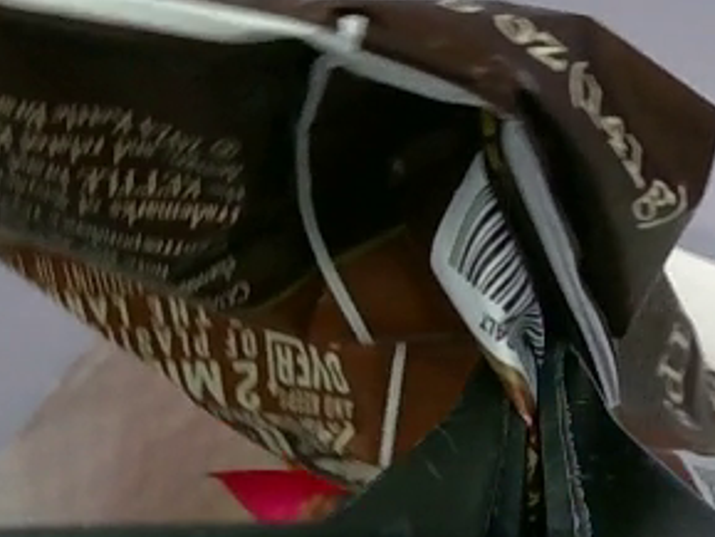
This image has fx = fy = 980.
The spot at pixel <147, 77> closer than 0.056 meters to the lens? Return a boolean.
false

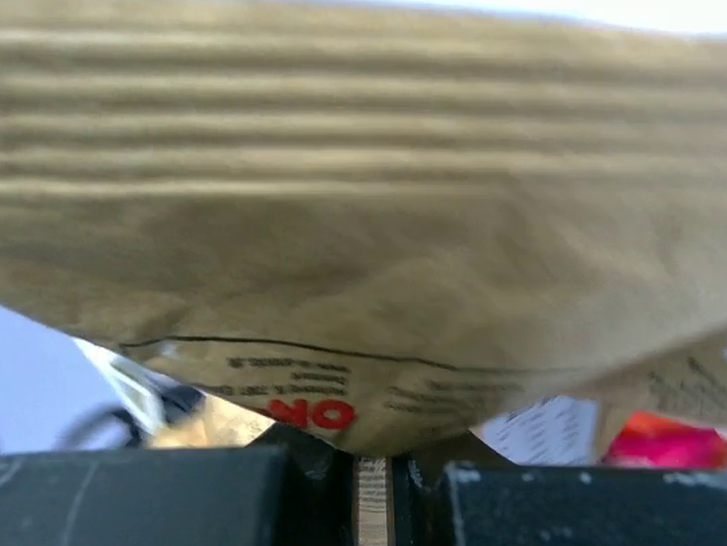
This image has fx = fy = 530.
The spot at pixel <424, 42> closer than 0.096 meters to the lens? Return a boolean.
true

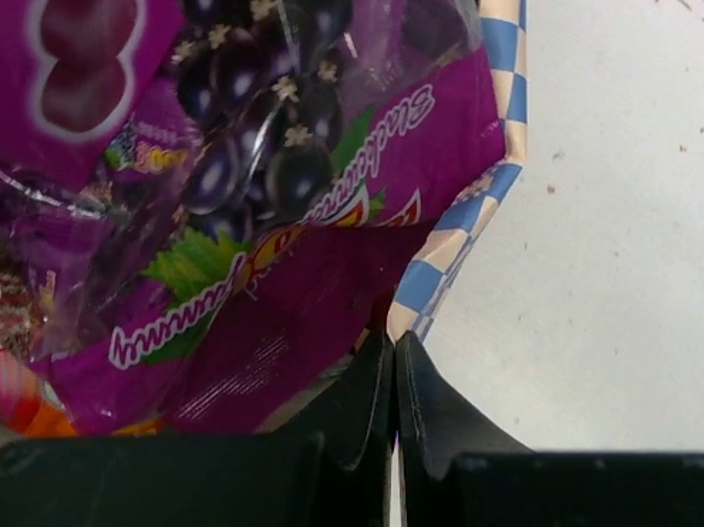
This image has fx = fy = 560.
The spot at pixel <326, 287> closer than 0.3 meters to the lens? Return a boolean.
true

